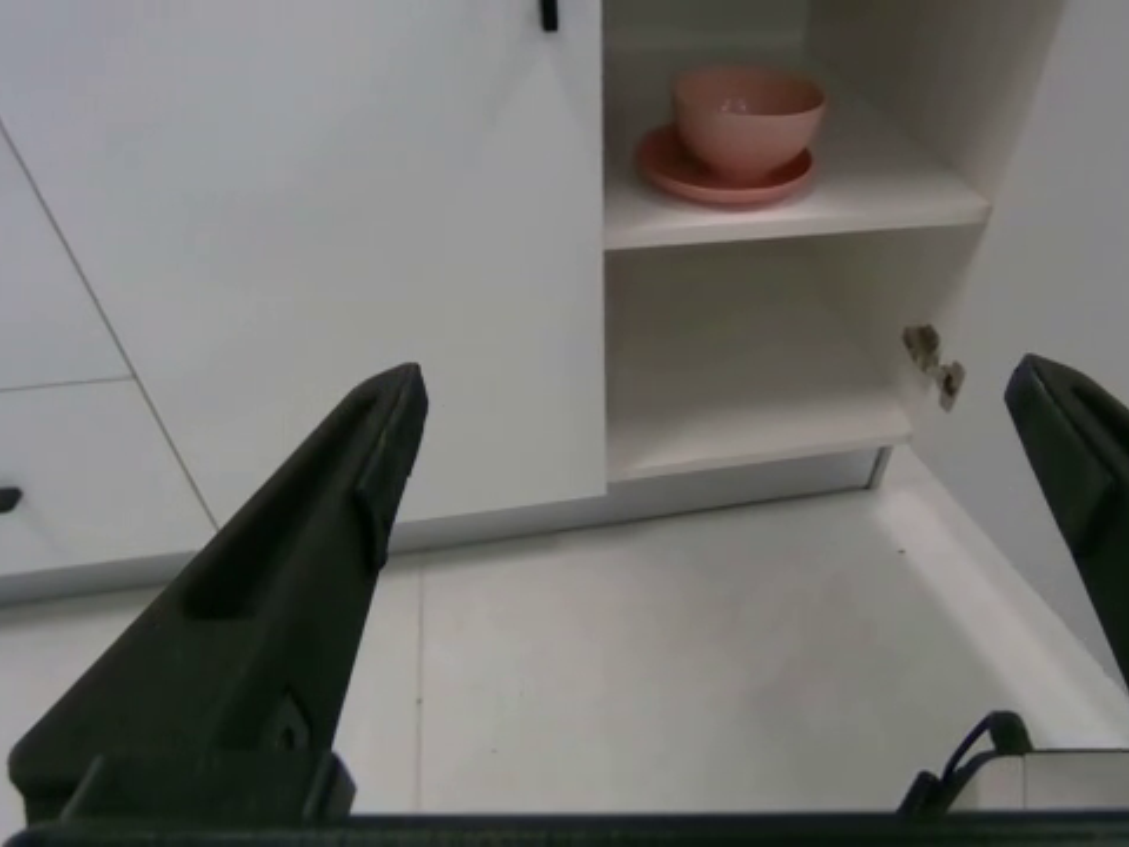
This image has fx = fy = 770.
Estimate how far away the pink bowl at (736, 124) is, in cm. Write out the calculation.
True size: about 12.5 cm
Edge pixels: (678, 124), (819, 124)
Size in pixels = 819 - 678 = 141 px
Distance from the camera = focal length * true size / size in pixels = 770 * 12.5 / 141 = 68.3 cm
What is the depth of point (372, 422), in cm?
10.8
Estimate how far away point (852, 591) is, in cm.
86.0
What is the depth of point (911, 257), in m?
0.838
